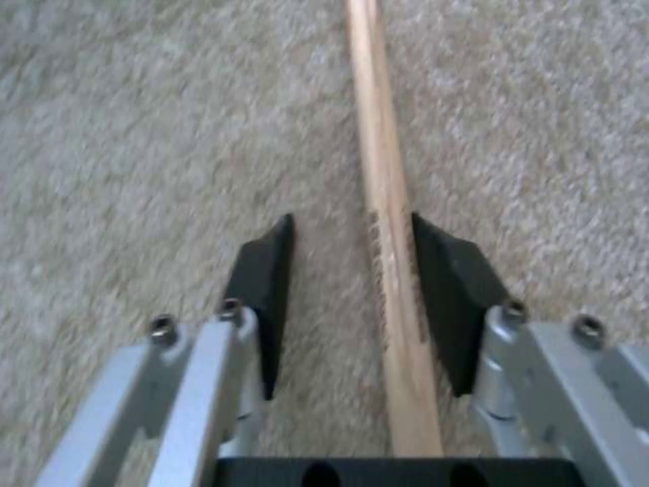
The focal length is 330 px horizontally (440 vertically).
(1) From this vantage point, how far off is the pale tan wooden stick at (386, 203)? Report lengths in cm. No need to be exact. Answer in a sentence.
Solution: Relative to the camera, the pale tan wooden stick at (386, 203) sits at a depth of 11 cm.
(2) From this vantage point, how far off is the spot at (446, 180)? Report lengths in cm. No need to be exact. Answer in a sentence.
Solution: Relative to the camera, the spot at (446, 180) sits at a depth of 13 cm.
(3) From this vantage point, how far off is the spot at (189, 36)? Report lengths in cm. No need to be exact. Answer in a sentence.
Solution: Relative to the camera, the spot at (189, 36) sits at a depth of 15 cm.
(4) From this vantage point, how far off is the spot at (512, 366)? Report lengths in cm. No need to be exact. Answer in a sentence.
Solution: Relative to the camera, the spot at (512, 366) sits at a depth of 7 cm.
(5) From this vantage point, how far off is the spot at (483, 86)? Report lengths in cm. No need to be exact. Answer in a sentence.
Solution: Relative to the camera, the spot at (483, 86) sits at a depth of 14 cm.
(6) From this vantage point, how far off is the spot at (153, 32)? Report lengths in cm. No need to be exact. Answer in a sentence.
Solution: Relative to the camera, the spot at (153, 32) sits at a depth of 15 cm.
